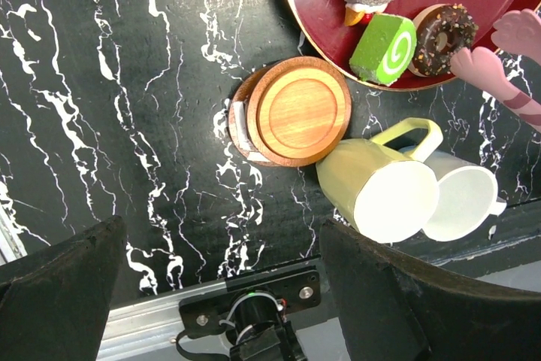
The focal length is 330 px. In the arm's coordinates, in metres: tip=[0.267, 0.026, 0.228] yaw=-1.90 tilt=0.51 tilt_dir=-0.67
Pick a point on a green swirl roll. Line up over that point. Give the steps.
Green swirl roll: at (384, 52)
Spot straight below the gripper: (187, 122)
Offset right in the picture ≈ 0.180 m
Offset up in the picture ≈ 0.071 m
Picture right, in the arm's axes = (cos(yaw), sin(yaw)) = (cos(-1.90), sin(-1.90)) = (-0.323, -0.946)
Picture up, in the arm's axes = (-sin(yaw), cos(yaw)) = (0.946, -0.323)
Move = offset right × picture right + offset up × picture up = 0.180 × (-0.323, -0.946) + 0.071 × (0.946, -0.323) = (0.009, -0.193) m
New position = tip + move = (0.267, 0.026) + (0.009, -0.193) = (0.276, -0.167) m
Distance to move = √(0.009² + (-0.193)²) = 0.193 m
Lined up before moving (within 0.02 m)? 0.193 ≥ 0.02, so no
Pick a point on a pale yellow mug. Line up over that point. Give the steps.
Pale yellow mug: at (379, 184)
Spot straight below the gripper: (187, 122)
Offset right in the picture ≈ 0.154 m
Offset up in the picture ≈ -0.034 m
Picture right, in the arm's axes = (cos(yaw), sin(yaw)) = (cos(-1.90), sin(-1.90)) = (-0.323, -0.946)
Picture up, in the arm's axes = (-sin(yaw), cos(yaw)) = (0.946, -0.323)
Move = offset right × picture right + offset up × picture up = 0.154 × (-0.323, -0.946) + (-0.034) × (0.946, -0.323) = (-0.082, -0.135) m
New position = tip + move = (0.267, 0.026) + (-0.082, -0.135) = (0.185, -0.109) m
Distance to move = √((-0.082)² + (-0.135)²) = 0.158 m
Lined up before moving (within 0.02 m)? 0.158 ≥ 0.02, so no
